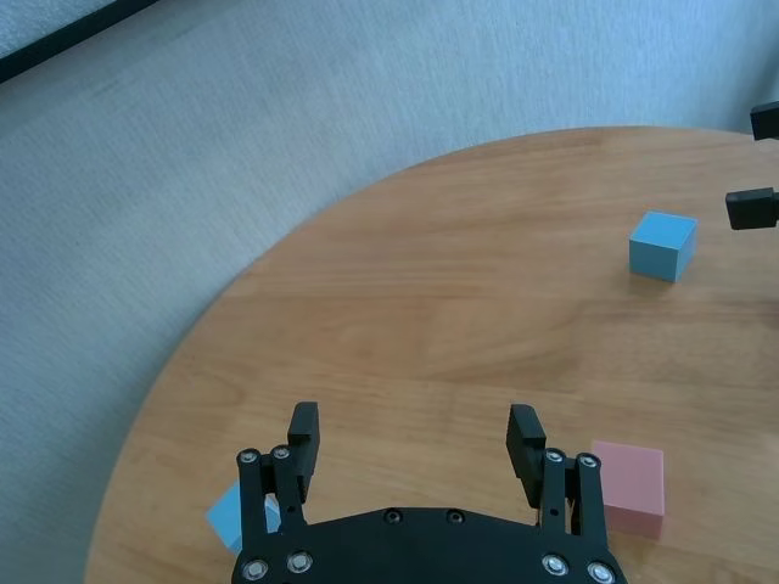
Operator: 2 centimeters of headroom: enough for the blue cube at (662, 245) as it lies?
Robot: Nope.
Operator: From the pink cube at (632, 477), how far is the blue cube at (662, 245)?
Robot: 15.5 centimeters.
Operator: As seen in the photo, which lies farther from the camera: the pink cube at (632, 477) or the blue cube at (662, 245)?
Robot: The blue cube.
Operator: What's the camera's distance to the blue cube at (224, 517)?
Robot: 26.9 centimeters.
